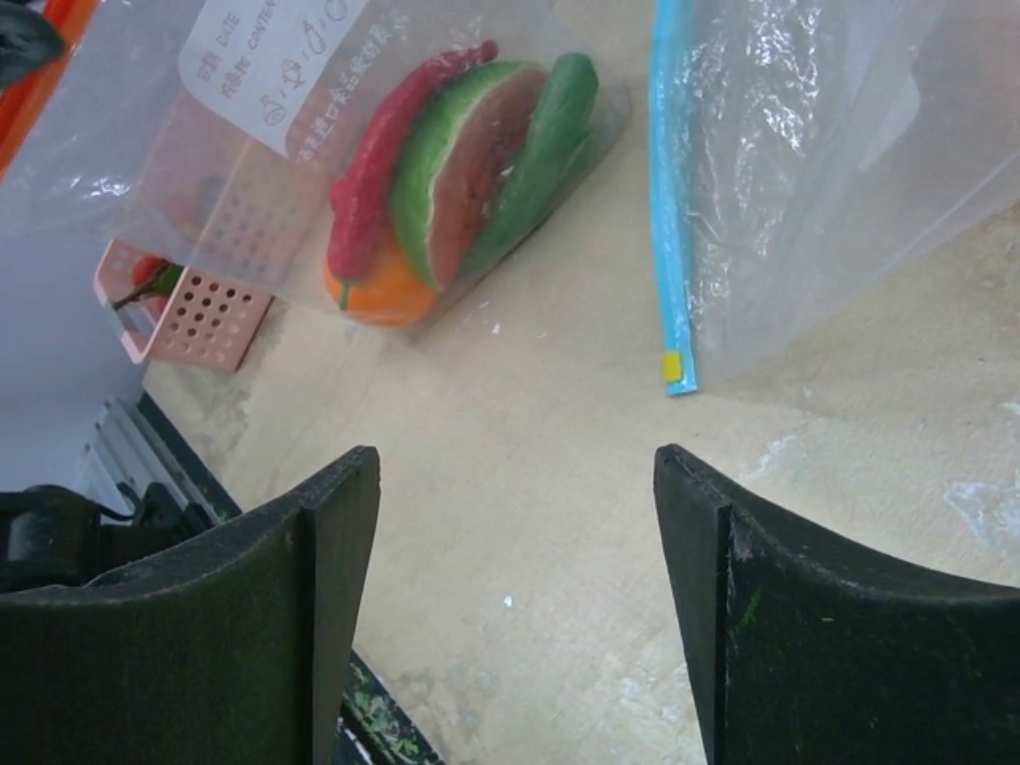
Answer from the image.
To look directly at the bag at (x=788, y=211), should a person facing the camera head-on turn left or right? Left.
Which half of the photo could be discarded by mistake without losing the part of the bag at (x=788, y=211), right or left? Left.
